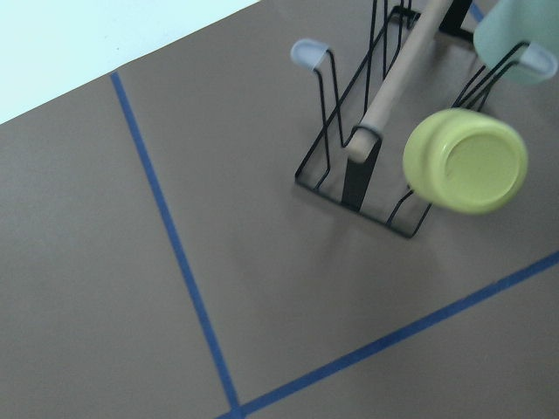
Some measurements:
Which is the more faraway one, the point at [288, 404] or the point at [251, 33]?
point at [251, 33]

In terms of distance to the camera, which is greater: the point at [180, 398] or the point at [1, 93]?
point at [1, 93]

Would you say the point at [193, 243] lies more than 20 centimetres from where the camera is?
yes

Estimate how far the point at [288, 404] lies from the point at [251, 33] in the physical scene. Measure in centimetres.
40.1

